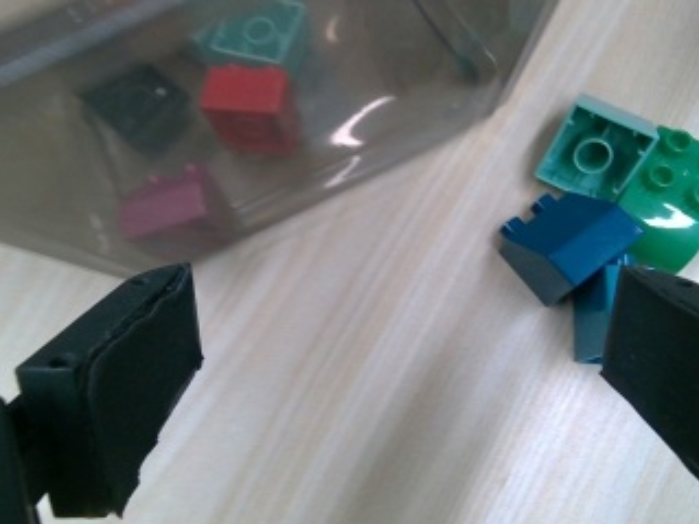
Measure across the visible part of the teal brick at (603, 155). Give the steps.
Actual size ≈ 3.2 cm
Edge pixels: (559, 130), (633, 172)
Apparent size = √((633 - 559)² + (172 - 130)²) = 85 px
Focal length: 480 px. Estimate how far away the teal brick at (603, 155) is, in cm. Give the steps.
Distance from the camera = focal length × actual size / apparent size = 480 × 3.2 / 85 = 18.1 cm
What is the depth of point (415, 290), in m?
0.19
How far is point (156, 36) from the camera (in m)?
0.08
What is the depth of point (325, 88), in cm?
14.0
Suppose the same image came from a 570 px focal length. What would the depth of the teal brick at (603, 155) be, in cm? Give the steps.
Distance from the camera = focal length × actual size / apparent size = 570 × 3.2 / 85 = 21.5 cm
